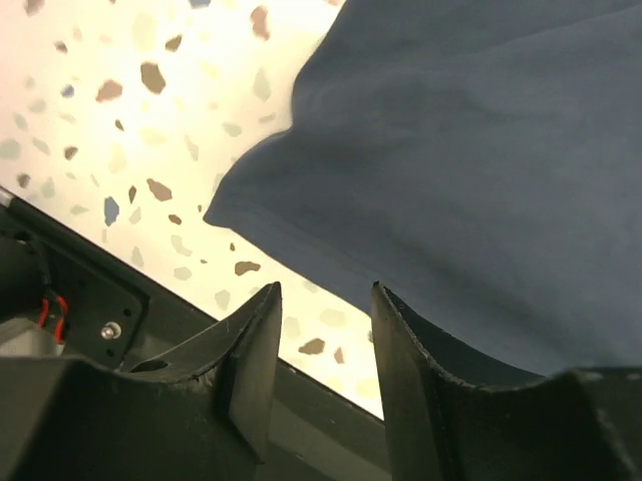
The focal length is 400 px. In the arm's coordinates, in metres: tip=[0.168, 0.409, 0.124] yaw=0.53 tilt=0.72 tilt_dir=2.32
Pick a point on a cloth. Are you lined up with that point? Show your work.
Cloth: pixel (455, 165)
Spot straight below the gripper: (359, 243)
Offset right in the picture ≈ 0.057 m
Offset up in the picture ≈ 0.050 m
Picture right, in the arm's axes = (cos(yaw), sin(yaw)) = (cos(0.53), sin(0.53)) = (0.863, 0.506)
Picture up, in the arm's axes = (-sin(yaw), cos(yaw)) = (-0.506, 0.863)
Move = offset right · picture right + offset up · picture up = 0.057 · (0.863, 0.506) + 0.050 · (-0.506, 0.863) = (0.024, 0.072) m
Target = tip + move = (0.168, 0.409) + (0.024, 0.072) = (0.192, 0.481) m
Distance to move = √(0.024² + 0.072²) = 0.076 m
Lined up (within 0.02 m)? 0.076 ≥ 0.02, so no
